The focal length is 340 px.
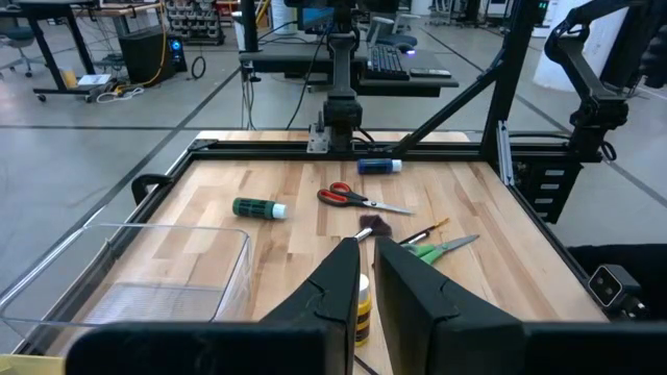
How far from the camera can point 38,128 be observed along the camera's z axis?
3119 millimetres

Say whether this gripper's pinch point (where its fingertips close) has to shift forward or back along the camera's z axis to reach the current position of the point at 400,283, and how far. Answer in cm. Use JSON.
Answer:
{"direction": "back", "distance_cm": 3.2}

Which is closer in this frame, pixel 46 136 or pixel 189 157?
pixel 189 157

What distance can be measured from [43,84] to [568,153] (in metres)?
5.497

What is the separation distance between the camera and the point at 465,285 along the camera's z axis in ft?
1.627

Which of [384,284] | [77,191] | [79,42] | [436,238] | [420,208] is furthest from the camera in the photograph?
[79,42]

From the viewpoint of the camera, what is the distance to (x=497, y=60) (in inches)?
27.71

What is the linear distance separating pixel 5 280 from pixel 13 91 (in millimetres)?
3631

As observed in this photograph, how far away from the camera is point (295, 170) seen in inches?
30.94

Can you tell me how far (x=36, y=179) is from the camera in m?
2.393

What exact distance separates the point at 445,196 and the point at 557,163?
33.6 centimetres

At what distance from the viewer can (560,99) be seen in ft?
11.784

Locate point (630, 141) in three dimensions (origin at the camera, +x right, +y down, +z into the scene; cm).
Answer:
(245.2, -41.3, 278.5)

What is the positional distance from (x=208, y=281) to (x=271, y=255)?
0.335 ft

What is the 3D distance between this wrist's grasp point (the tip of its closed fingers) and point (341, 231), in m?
0.497

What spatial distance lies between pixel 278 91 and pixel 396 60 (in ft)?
9.322

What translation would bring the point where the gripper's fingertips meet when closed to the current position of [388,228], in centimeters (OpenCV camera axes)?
(8.2, 4.8, 48.9)

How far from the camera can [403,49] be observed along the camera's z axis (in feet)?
5.114

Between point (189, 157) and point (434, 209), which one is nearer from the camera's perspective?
point (434, 209)

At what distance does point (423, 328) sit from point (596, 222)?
7.670 ft

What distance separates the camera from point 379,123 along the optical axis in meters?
2.956

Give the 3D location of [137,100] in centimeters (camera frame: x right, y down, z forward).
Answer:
(-227.5, -102.8, 381.8)

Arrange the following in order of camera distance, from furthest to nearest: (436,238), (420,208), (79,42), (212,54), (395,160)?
(212,54) > (79,42) > (395,160) > (420,208) > (436,238)

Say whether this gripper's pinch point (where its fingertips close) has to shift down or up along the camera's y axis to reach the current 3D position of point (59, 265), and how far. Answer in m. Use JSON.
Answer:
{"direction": "down", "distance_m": 0.076}

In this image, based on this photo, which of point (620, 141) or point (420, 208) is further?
point (620, 141)

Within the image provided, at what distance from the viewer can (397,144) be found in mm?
818

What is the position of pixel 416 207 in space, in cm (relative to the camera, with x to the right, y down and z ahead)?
(15.7, 3.4, 66.2)
